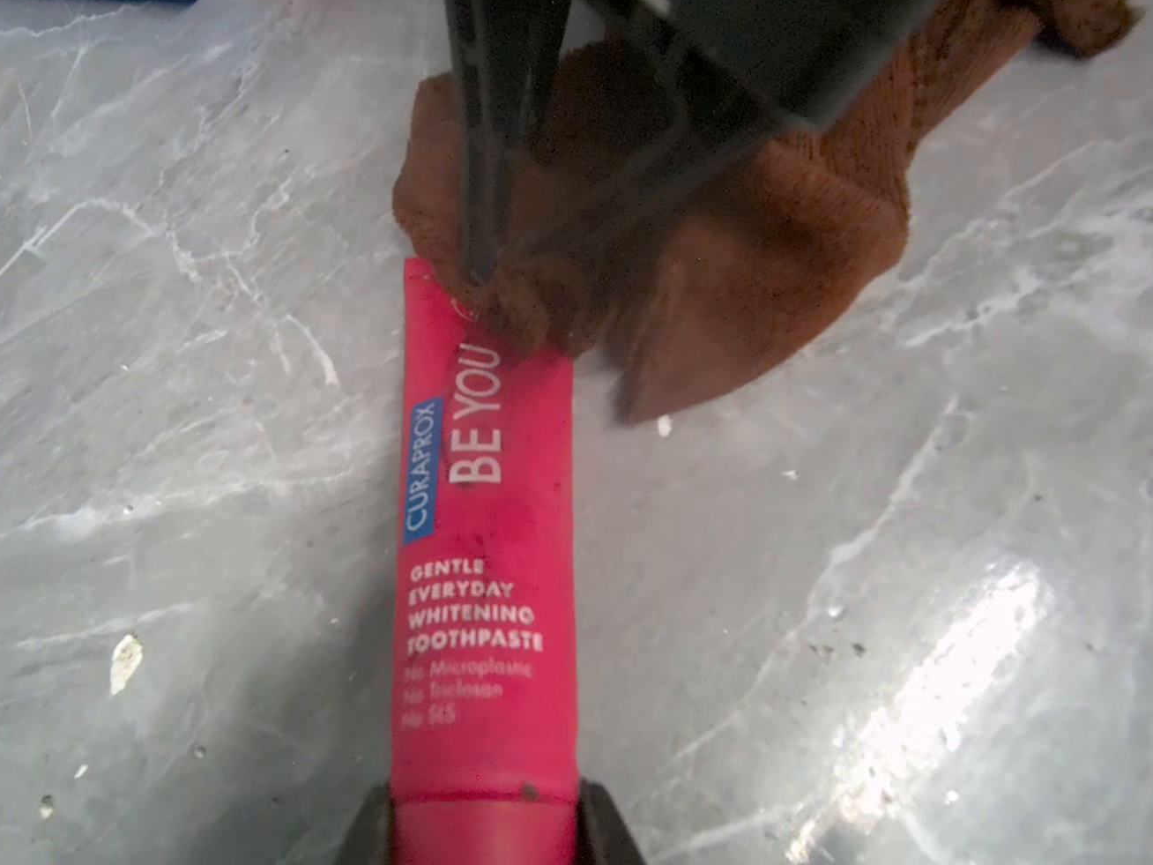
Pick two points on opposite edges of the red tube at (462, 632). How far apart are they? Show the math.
True size: about 3.1 cm
Endpoints: (395, 632), (574, 632)
Size in pixels = 574 - 395 = 179 px
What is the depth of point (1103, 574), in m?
0.116
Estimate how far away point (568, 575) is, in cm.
11.2
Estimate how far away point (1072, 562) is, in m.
0.118
